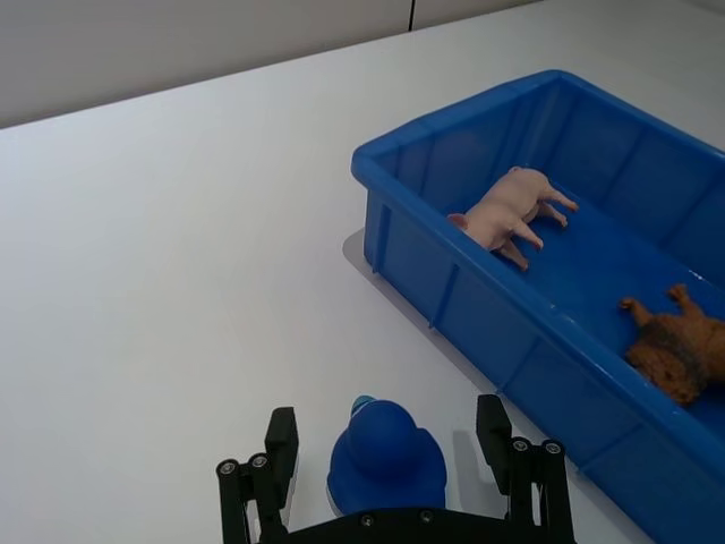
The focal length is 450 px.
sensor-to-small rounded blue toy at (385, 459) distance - 150 mm
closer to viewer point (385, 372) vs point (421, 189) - Point (385, 372)
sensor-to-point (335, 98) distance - 377 mm
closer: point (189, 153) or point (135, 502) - Point (135, 502)
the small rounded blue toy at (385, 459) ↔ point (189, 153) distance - 252 mm
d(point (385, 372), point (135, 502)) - 116 mm
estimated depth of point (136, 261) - 246 mm
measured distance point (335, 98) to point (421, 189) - 167 mm
